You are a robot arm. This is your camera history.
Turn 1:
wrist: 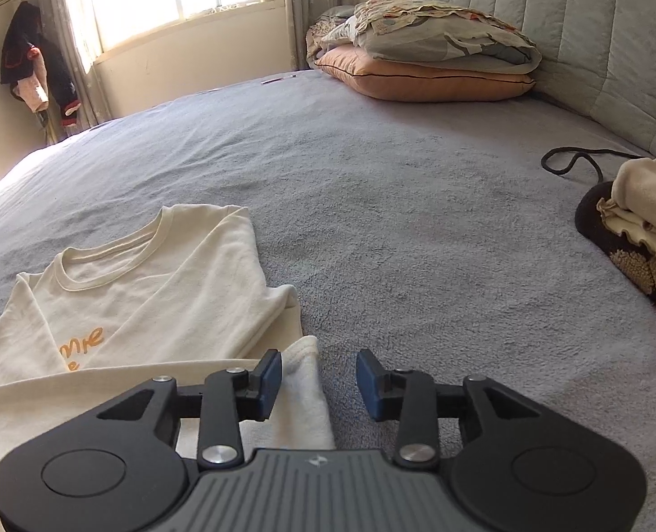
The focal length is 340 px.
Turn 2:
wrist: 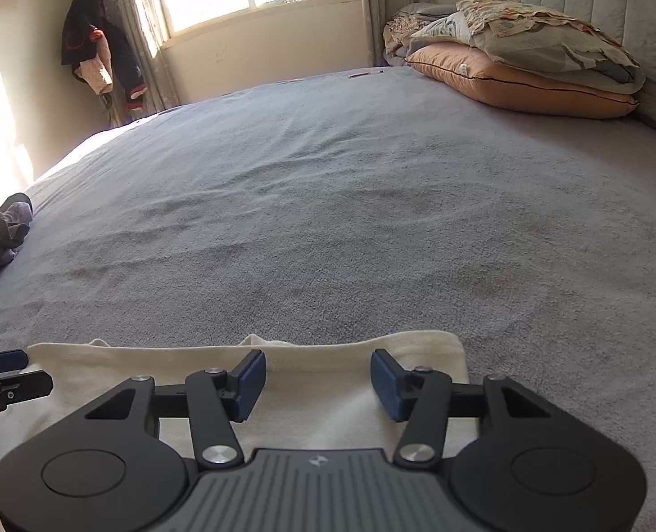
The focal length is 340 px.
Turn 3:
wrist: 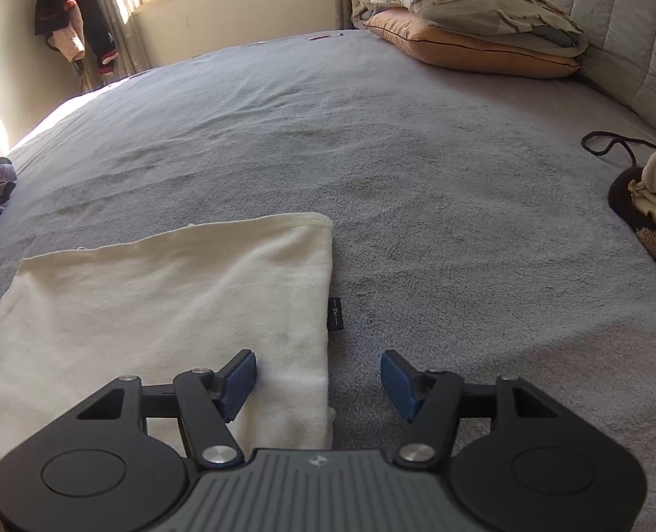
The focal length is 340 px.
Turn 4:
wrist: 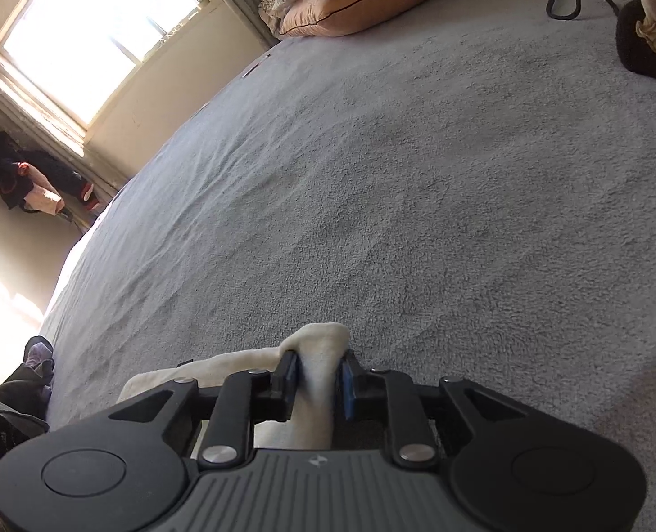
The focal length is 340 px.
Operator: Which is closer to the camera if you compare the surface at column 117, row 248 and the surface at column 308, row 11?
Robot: The surface at column 308, row 11.
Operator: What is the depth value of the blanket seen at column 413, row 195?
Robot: ~19.1 cm.
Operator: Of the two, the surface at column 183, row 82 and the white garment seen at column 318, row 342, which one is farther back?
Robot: The surface at column 183, row 82.
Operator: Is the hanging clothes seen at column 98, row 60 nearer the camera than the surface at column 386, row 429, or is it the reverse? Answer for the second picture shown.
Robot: The surface at column 386, row 429.
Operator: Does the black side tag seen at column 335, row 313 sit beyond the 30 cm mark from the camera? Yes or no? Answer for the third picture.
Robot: No.
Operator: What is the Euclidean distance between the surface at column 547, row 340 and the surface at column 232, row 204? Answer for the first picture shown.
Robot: ~30.9 cm.
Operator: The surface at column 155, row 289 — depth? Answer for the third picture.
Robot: ~21.8 cm.
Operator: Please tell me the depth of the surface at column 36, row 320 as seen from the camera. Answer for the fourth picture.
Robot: ~155.2 cm.
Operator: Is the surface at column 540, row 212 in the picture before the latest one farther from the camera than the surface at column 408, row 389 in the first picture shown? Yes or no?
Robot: Yes.
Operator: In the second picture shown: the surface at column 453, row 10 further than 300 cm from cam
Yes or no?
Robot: No.
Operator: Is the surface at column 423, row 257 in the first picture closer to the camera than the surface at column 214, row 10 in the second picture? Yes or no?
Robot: Yes.
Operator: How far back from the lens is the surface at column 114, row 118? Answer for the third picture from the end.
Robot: ~197.1 cm.
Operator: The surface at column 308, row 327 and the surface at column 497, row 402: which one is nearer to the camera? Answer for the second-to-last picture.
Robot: The surface at column 497, row 402.
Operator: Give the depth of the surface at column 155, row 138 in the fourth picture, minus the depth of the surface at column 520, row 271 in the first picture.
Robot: 190.6 cm.
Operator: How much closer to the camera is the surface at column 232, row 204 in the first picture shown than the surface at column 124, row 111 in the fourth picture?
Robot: 158.3 cm.
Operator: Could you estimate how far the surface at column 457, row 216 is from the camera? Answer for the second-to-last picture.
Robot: ~24.5 cm.
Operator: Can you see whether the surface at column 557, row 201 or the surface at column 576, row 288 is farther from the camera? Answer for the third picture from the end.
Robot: The surface at column 557, row 201.
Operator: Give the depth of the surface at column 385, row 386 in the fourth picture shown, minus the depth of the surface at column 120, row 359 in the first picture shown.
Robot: -9.5 cm.
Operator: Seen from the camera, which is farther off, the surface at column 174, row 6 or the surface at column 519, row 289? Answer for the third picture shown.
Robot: The surface at column 174, row 6.
